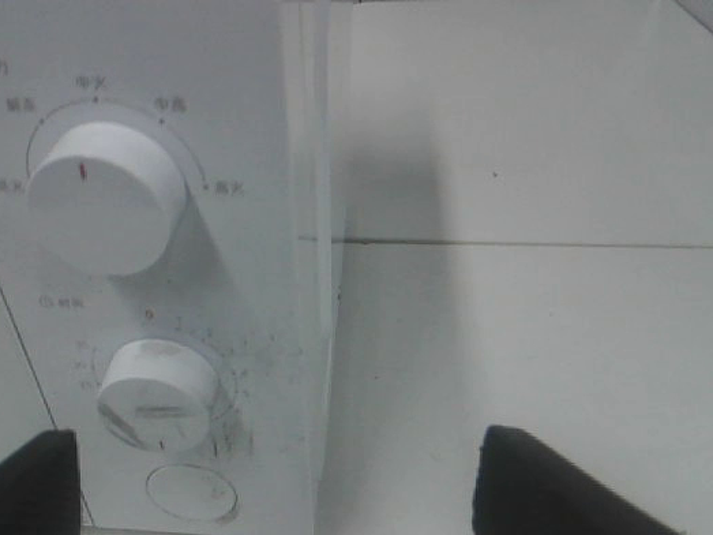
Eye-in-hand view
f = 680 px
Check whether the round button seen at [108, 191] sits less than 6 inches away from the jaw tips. yep
